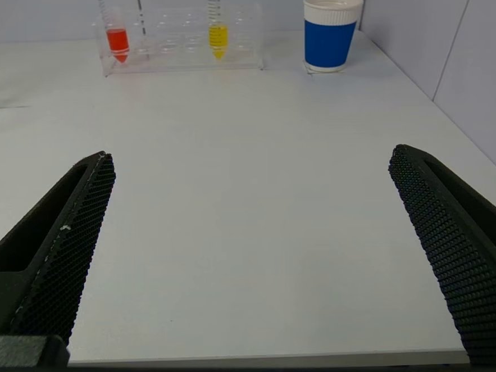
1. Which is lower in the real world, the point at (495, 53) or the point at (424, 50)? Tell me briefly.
The one that's lower is the point at (424, 50).
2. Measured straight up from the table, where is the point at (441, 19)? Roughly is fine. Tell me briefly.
Relative to the table, the height of the point at (441, 19) is 8 centimeters.
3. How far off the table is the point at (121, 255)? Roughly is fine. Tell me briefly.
The point at (121, 255) is 0 centimeters above the table.
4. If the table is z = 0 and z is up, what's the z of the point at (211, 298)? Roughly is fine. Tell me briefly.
The point at (211, 298) is 0 centimeters above the table.
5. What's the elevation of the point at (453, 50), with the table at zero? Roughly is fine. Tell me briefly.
Measured up from the table, the point at (453, 50) is at 6 centimeters.
